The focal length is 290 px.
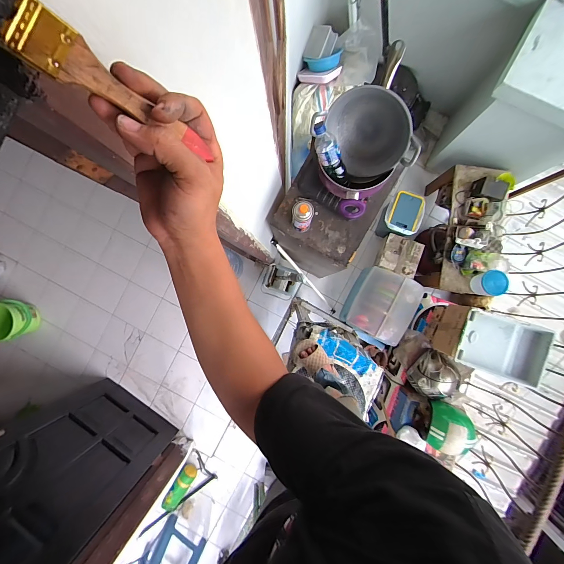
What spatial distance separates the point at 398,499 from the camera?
0.673 feet

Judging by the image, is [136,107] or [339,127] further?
[339,127]

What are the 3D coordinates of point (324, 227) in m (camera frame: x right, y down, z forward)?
(0.157, -0.198, 1.066)

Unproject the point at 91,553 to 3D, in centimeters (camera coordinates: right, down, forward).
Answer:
(-79.6, 113.3, 121.6)

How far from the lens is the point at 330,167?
0.891 metres

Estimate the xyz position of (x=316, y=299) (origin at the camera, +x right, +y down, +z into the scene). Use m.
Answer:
(0.252, 0.129, 2.114)

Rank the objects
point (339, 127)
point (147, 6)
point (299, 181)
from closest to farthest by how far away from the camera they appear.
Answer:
point (147, 6) < point (339, 127) < point (299, 181)

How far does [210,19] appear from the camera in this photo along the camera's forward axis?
35.8cm

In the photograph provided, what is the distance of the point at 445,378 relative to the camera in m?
1.771

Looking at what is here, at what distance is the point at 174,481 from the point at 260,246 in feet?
6.517

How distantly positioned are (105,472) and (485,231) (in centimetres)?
268.5

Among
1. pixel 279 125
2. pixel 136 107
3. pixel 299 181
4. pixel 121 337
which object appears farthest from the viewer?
pixel 121 337

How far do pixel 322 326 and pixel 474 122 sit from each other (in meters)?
1.407

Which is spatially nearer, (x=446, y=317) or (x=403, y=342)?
(x=446, y=317)

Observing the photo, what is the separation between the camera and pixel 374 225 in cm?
204.5

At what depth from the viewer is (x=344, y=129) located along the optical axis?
2.953ft

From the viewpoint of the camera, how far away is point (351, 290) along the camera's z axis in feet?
6.909

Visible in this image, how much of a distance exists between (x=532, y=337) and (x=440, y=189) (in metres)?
1.044

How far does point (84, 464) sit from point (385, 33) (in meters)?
2.982

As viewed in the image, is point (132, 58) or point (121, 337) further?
point (121, 337)

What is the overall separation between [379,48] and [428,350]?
72.80 inches

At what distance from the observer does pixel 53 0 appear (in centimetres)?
19.4

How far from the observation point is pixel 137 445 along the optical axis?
1.893 m
